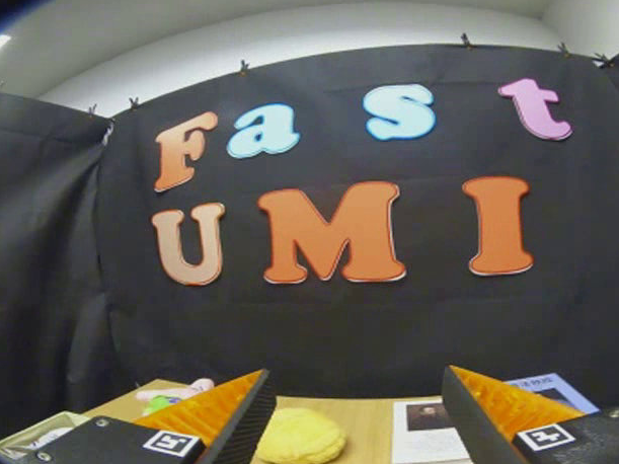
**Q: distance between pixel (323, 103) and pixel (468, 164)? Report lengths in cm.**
39.0 cm.

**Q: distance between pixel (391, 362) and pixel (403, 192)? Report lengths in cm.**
43.7 cm.

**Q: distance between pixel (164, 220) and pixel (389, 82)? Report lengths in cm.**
74.2 cm.

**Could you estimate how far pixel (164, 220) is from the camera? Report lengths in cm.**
91.1 cm.

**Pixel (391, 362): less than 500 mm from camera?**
No.

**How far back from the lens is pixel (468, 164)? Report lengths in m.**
0.663 m.

